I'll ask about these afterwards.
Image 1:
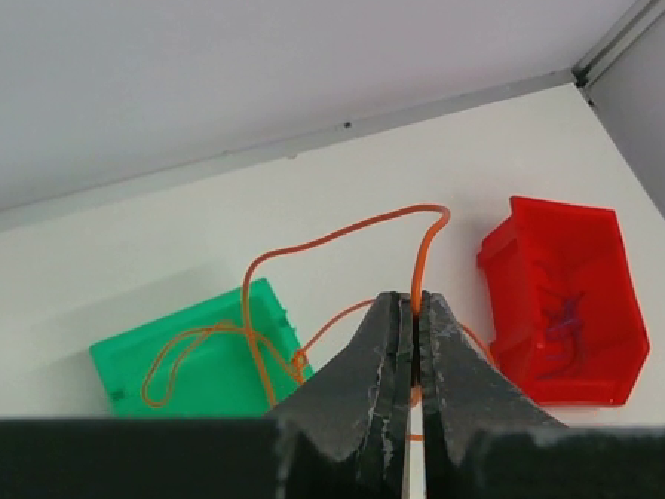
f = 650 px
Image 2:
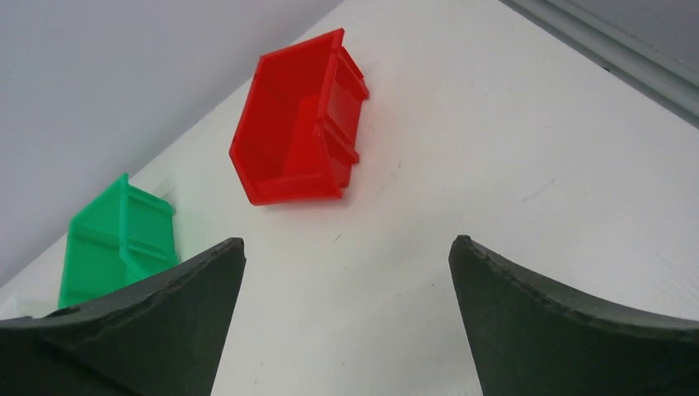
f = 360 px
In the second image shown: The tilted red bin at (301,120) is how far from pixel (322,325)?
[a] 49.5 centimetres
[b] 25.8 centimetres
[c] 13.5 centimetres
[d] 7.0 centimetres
b
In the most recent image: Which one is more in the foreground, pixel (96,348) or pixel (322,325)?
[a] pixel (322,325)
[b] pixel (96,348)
b
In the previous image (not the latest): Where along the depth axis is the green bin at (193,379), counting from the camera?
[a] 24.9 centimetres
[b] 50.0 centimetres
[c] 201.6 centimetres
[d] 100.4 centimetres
b
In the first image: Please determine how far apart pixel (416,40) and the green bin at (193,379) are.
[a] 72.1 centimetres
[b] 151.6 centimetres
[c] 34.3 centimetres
c
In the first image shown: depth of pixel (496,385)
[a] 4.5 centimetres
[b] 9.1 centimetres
b
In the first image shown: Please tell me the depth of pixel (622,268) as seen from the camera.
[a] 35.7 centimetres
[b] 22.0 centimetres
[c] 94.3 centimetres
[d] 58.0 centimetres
d
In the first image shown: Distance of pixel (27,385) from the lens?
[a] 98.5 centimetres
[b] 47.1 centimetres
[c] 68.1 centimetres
b
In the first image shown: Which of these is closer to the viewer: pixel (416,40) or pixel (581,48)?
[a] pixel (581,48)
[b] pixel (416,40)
b
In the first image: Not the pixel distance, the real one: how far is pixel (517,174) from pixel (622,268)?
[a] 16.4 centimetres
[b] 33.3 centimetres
a
